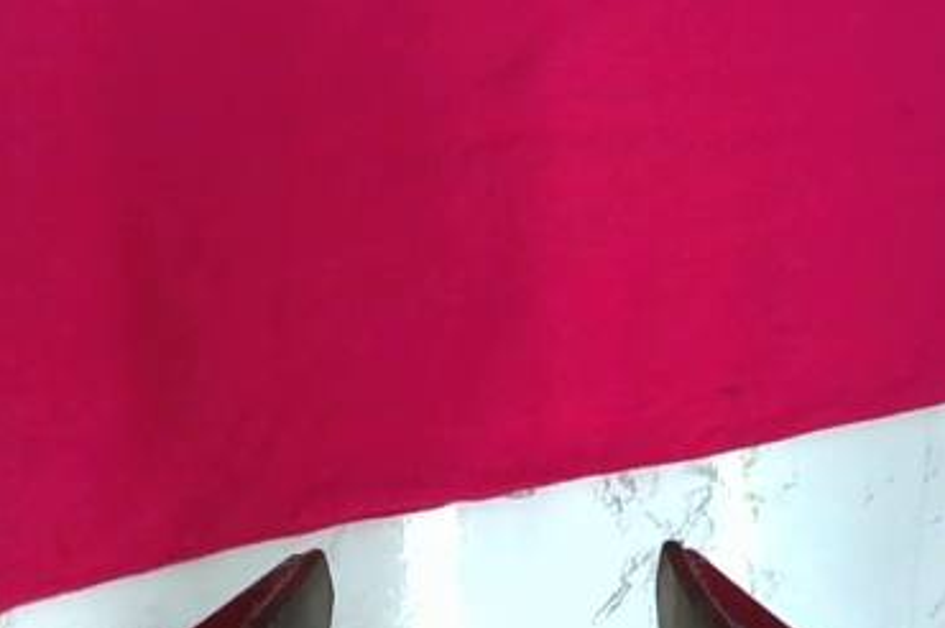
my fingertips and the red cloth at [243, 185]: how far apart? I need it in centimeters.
16.7 cm away.
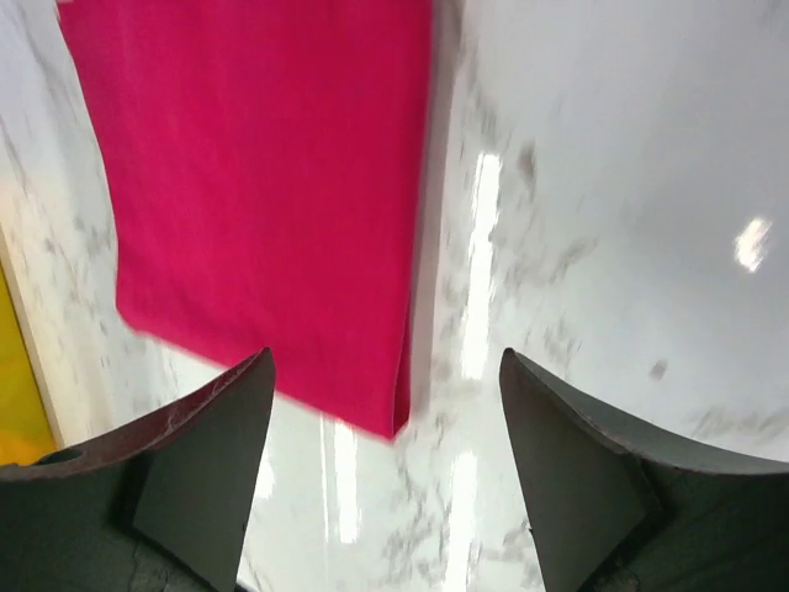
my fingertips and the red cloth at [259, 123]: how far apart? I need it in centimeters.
16.1 cm away.
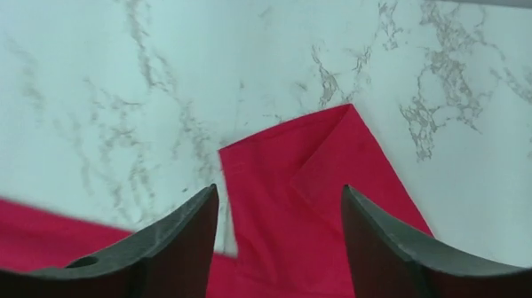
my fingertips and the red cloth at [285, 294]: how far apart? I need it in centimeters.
14.4 cm away.
